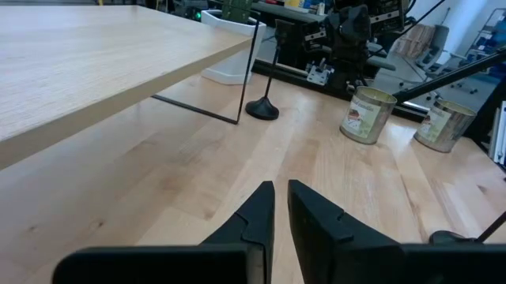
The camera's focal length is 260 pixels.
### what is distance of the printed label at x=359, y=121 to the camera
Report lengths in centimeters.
That's 47.5 cm.

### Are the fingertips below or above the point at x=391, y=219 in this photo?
The fingertips appear above the point at x=391, y=219 in the photo.

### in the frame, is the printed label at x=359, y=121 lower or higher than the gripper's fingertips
The printed label at x=359, y=121 is higher in the frame.

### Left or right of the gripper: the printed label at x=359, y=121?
Looks like right.

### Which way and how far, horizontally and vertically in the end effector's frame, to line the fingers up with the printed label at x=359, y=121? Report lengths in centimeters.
The gripper should go 18.3 cm to the right and 6.5 cm down.

